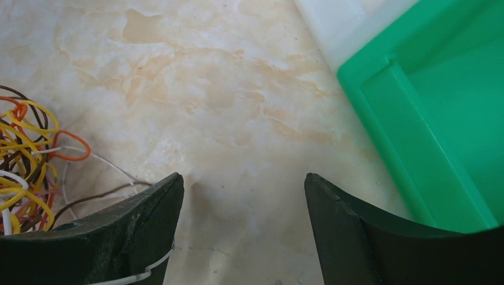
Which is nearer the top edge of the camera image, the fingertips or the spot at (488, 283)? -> the fingertips
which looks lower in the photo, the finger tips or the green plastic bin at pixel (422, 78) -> the finger tips
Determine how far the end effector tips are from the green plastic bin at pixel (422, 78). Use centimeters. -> 12.9
